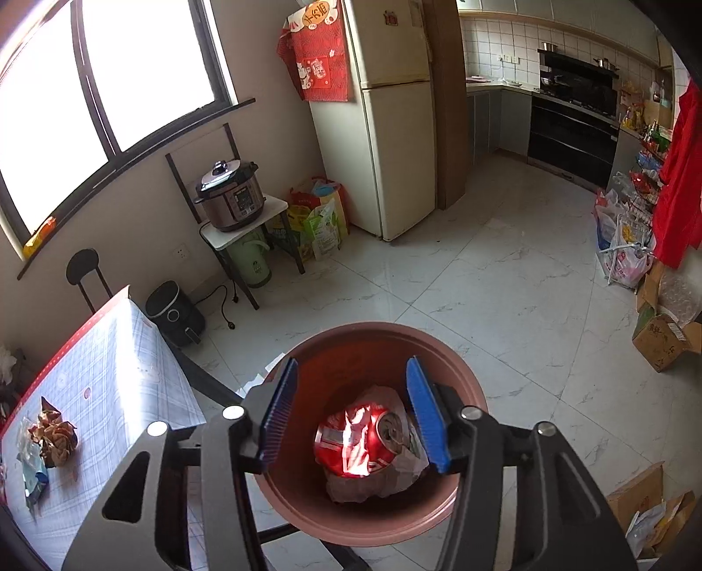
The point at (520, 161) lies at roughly 215.0 cm from the camera.
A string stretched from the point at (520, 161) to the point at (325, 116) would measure 217.8 cm.
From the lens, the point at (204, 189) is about 93.6 cm away.
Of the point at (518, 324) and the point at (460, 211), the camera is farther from the point at (460, 211).
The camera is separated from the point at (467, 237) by 148.4 cm.
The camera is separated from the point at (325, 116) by 119.0 cm.
